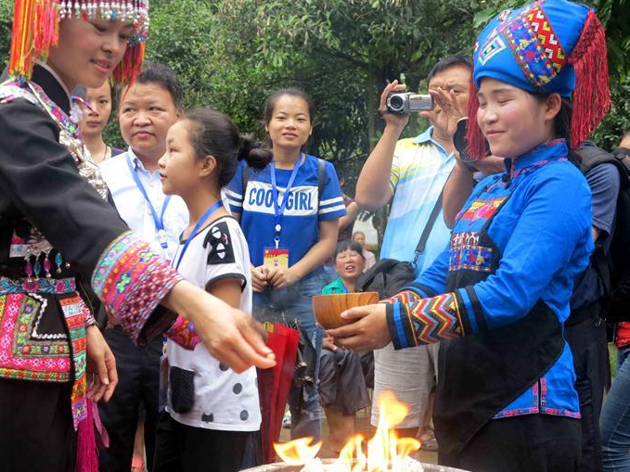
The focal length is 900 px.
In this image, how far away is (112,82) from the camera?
293 centimetres

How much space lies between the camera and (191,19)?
56.4ft

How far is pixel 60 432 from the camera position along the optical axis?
2337 mm

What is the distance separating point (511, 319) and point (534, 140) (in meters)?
0.61

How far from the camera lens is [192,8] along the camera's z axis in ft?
60.5

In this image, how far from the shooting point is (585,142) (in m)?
3.49

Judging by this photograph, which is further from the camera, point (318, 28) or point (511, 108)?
point (318, 28)

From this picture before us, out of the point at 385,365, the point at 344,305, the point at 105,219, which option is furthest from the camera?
the point at 385,365

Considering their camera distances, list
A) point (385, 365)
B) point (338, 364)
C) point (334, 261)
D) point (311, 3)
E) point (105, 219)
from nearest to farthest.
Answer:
point (105, 219) → point (385, 365) → point (338, 364) → point (334, 261) → point (311, 3)

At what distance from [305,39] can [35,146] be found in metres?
10.4

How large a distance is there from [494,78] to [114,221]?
136 centimetres

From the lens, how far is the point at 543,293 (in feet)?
8.83

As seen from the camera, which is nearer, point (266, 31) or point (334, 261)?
point (334, 261)

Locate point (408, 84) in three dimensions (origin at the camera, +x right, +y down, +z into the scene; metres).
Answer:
(1.39, -2.24, 13.30)

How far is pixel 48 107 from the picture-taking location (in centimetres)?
237

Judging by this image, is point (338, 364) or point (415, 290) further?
point (338, 364)

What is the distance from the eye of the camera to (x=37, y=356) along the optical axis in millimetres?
2269

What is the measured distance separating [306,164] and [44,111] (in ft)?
10.3

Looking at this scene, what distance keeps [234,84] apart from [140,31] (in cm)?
1219

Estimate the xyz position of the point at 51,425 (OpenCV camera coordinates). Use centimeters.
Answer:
(-68, 49, 230)

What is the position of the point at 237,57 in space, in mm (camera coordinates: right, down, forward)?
(-1172, -2711, 13672)

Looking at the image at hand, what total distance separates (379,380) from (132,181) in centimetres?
170

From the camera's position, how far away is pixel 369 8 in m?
12.3
